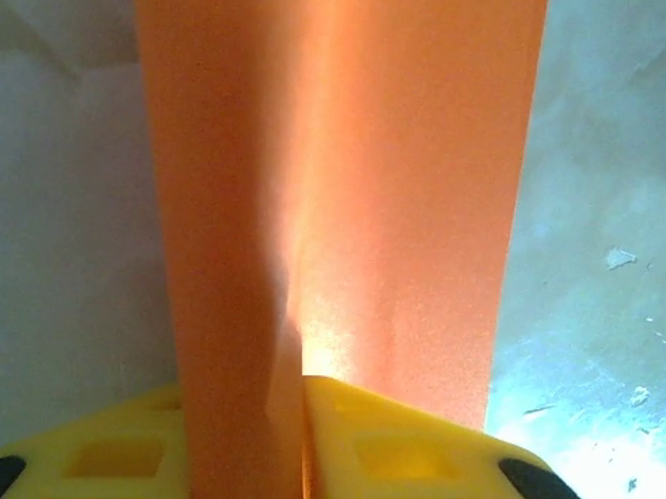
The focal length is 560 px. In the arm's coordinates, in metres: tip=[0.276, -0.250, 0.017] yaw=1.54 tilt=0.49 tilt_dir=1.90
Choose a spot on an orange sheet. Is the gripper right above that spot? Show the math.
Orange sheet: at (342, 9)
Where the gripper would land: (249, 387)
Gap right in the image: about 0.009 m
Gap up in the image: about 0.063 m
Image right, in the arm's axes = (cos(yaw), sin(yaw)) = (cos(1.54), sin(1.54)) = (0.031, 1.000)
Image up, in the arm's axes = (-sin(yaw), cos(yaw)) = (-1.000, 0.031)
Move = gap right * image right + gap up * image up = 0.009 * (0.031, 1.000) + 0.063 * (-1.000, 0.031) = (-0.063, 0.011) m
Target = tip + move = (0.276, -0.250) + (-0.063, 0.011) = (0.213, -0.239) m
Distance to move = sqrt((-0.063)^2 + 0.011^2) = 0.064 m
Lined up (within 0.02 m)? 0.064 >= 0.02, so no
